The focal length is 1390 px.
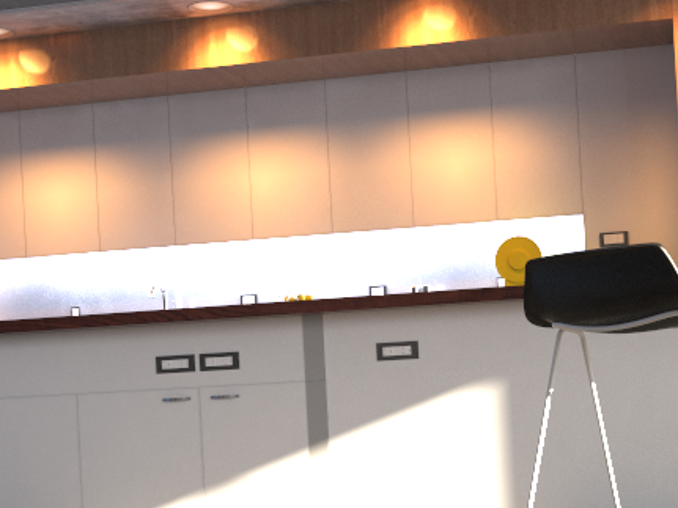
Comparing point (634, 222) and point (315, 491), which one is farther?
point (634, 222)

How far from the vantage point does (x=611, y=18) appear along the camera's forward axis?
725 centimetres

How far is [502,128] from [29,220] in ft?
9.70

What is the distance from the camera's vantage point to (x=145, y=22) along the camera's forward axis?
797 centimetres

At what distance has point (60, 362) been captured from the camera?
5.64 m

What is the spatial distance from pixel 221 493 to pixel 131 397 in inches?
20.7

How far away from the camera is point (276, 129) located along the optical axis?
27.2ft

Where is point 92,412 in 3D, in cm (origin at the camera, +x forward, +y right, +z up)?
(558, -97, -63)

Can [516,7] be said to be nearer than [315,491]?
No

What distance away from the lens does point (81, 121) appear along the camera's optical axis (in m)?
8.66

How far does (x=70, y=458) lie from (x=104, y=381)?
34 cm

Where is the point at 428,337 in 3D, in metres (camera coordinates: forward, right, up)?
(5.22, 0.34, -0.31)

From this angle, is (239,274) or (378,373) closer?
(378,373)

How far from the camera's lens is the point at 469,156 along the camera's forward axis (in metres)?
7.95

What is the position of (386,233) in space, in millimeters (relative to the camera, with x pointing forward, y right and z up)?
(8306, 281, 118)

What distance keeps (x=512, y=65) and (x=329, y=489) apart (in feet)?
11.3

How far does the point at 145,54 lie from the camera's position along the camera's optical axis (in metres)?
7.98

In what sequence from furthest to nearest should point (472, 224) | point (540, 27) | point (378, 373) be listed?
1. point (472, 224)
2. point (540, 27)
3. point (378, 373)

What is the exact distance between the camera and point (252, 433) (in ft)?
17.7

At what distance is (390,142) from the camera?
809 cm

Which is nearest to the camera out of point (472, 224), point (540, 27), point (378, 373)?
point (378, 373)

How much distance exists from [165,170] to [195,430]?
328 cm

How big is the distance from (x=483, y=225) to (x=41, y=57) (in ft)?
8.78
